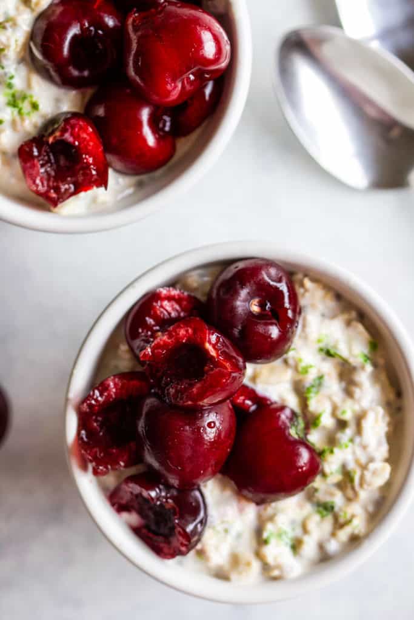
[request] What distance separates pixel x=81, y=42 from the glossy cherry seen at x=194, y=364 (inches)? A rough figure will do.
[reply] about 3 inches
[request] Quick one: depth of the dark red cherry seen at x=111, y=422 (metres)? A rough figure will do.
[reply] about 0.30 metres
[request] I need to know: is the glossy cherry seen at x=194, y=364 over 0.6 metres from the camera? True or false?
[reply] false
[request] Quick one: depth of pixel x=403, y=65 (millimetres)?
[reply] about 335 millimetres
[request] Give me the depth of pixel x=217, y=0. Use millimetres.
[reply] about 296 millimetres
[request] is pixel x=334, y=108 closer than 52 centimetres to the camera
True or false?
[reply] true
